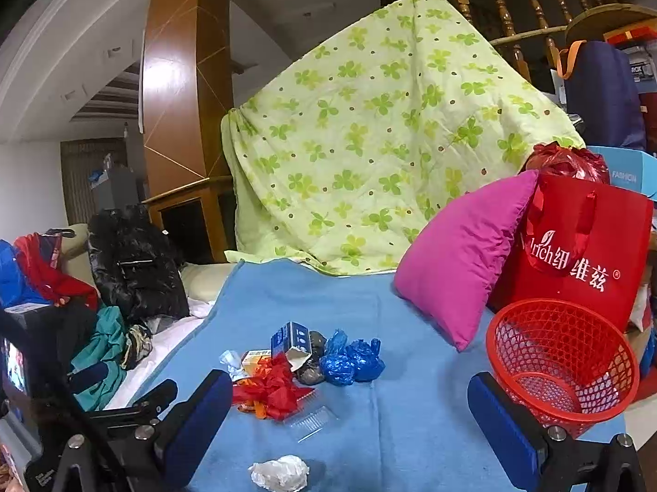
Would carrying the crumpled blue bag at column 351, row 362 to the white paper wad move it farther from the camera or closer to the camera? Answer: Closer.
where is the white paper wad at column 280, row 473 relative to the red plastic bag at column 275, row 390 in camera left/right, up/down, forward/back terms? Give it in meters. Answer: 0.023 m to the right / 0.080 m down / 0.096 m back.
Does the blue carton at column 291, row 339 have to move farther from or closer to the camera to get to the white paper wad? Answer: Closer.
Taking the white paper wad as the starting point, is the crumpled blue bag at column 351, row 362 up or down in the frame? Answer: Up.
